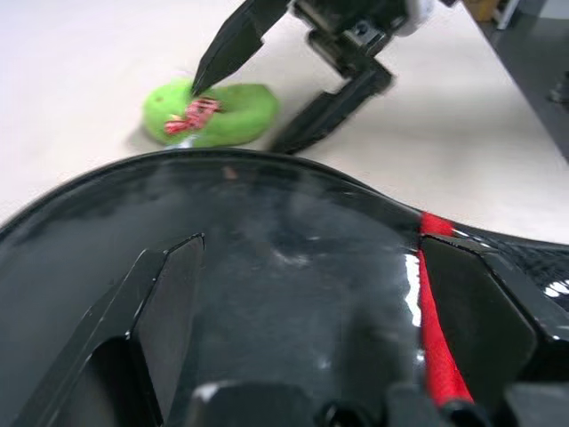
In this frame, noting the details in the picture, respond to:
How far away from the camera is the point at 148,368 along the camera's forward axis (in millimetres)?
62

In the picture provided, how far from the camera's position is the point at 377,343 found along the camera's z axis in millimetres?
127

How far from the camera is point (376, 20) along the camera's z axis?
18.2cm

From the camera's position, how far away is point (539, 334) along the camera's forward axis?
0.061 metres

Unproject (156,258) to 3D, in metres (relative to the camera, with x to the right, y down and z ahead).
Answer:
(-0.028, 0.010, 0.076)

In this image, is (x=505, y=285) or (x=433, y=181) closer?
(x=505, y=285)

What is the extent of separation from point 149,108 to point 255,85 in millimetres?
73

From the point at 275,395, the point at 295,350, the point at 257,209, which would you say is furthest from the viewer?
the point at 257,209

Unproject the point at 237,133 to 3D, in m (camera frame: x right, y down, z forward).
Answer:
(-0.030, -0.052, 0.227)

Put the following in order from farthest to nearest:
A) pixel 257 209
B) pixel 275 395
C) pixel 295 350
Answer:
pixel 257 209
pixel 295 350
pixel 275 395

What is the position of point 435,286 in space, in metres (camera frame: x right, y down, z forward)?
(0.041, 0.020, 0.096)

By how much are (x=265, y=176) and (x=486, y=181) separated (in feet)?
0.440

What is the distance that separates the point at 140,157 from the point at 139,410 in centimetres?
16.2

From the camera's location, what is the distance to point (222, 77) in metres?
0.209

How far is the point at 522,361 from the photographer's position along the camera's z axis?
0.207ft

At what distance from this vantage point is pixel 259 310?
0.447ft

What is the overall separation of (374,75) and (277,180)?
0.253 ft

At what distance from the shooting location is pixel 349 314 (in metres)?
0.136

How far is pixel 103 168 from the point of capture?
196 mm

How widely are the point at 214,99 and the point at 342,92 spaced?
8.5 cm

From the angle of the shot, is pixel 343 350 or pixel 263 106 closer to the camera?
pixel 343 350

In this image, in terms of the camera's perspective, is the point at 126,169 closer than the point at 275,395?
No

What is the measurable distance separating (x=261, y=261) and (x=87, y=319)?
0.095m
